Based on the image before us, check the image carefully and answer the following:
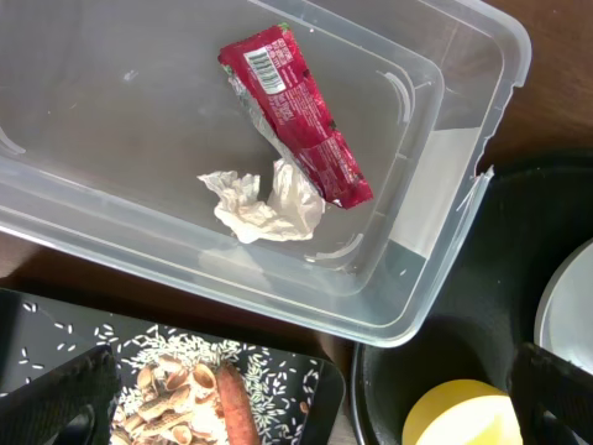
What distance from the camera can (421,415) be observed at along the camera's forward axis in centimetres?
31.4

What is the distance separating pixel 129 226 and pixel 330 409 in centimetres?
21.3

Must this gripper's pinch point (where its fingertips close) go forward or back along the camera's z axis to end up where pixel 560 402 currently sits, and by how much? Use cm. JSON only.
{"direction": "back", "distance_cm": 2.1}

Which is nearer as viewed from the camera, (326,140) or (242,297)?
(242,297)

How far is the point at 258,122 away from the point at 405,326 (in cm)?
16.3

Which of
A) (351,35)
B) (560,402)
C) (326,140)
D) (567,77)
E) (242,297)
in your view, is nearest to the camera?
(560,402)

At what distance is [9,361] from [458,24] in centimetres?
37.7

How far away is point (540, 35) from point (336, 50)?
16.7 cm

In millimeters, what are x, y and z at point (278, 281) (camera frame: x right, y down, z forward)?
(-13, 43, 293)

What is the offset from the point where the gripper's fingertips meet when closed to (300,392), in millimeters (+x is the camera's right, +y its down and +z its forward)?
(0, 105, 232)

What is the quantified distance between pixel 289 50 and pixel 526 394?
24.9 cm

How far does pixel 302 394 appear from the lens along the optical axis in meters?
0.33

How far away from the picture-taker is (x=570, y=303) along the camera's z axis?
1.092ft

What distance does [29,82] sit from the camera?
28.0 centimetres

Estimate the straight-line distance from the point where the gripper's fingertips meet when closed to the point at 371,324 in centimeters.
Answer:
13.7

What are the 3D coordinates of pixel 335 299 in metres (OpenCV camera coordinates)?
(0.028, 0.055, 0.283)

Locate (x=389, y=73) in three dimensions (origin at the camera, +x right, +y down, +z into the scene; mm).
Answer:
(70, -111, 295)

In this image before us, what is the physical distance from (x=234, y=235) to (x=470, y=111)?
182 mm

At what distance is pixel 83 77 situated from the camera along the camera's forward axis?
28.2 cm

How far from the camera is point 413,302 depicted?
222 millimetres

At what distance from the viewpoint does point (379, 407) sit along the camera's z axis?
0.34 m

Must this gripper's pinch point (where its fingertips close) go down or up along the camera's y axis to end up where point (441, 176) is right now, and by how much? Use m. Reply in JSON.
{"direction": "up", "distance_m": 0.063}

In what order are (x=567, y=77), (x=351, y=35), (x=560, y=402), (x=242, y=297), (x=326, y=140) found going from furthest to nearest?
1. (x=567, y=77)
2. (x=351, y=35)
3. (x=326, y=140)
4. (x=242, y=297)
5. (x=560, y=402)

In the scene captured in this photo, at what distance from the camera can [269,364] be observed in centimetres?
32.1

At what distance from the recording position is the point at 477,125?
0.713 ft

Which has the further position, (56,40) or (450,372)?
(450,372)
